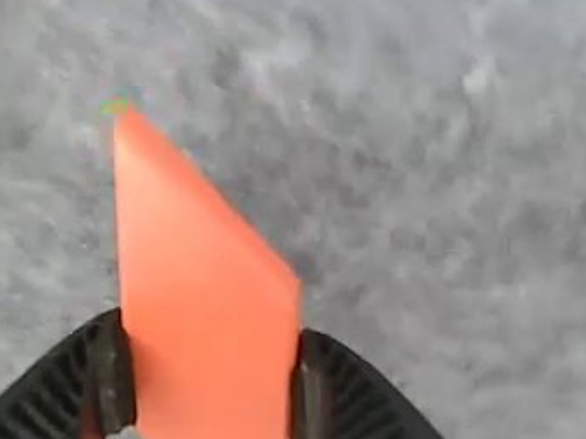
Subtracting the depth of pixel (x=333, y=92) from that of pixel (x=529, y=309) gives 21 mm.
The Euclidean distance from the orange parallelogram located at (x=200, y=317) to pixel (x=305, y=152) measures 35 mm.
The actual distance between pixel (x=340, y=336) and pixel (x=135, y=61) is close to 65 mm.
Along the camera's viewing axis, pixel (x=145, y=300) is 118 mm out.
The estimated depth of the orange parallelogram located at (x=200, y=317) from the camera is 117 mm.
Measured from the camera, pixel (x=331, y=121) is 132 mm away.
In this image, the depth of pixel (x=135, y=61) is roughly 125 mm.
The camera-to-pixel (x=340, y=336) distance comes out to 151 mm.
